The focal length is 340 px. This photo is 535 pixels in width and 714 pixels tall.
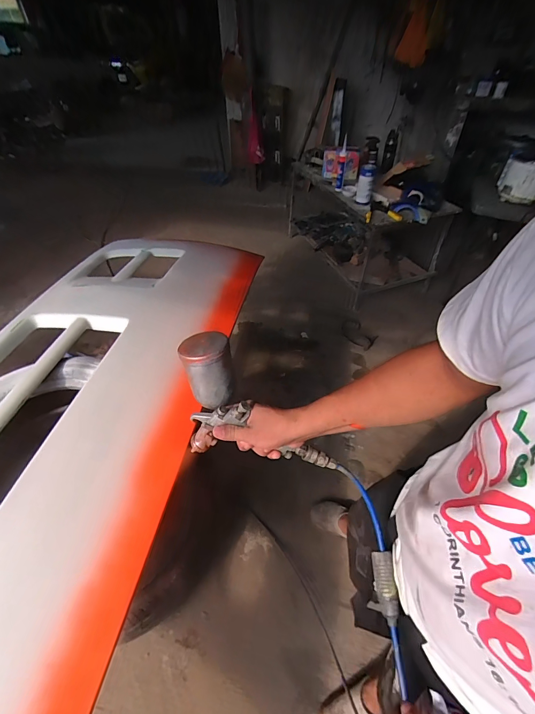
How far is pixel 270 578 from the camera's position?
118.3cm

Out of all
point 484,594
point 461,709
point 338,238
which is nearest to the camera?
point 484,594

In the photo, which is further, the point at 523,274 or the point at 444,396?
the point at 444,396

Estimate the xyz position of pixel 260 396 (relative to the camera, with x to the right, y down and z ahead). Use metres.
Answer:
(-0.033, 0.199, 1.710)

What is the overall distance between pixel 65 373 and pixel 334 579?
1.08 meters

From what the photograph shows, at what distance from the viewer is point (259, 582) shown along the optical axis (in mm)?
1179

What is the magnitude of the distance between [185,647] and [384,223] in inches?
81.03

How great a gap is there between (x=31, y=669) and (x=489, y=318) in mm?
790

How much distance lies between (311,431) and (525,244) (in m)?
0.32

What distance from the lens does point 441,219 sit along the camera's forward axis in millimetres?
1932

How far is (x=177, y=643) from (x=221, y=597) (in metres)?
0.17

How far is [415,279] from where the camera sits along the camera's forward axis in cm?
225.0

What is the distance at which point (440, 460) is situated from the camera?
515 mm

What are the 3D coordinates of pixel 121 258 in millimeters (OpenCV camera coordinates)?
(-597, -401, 1400)

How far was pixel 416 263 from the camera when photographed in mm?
2397

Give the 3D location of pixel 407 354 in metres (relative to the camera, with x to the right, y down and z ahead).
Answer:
(0.191, -0.004, 0.468)

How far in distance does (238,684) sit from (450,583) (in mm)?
1051

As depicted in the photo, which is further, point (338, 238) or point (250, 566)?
point (338, 238)

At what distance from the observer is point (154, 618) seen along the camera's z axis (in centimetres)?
99.2

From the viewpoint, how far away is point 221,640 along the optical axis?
1.08m

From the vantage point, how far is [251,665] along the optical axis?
1043 millimetres

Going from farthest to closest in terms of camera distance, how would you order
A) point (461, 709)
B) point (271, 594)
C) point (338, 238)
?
point (338, 238), point (271, 594), point (461, 709)

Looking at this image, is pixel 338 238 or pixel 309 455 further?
pixel 338 238
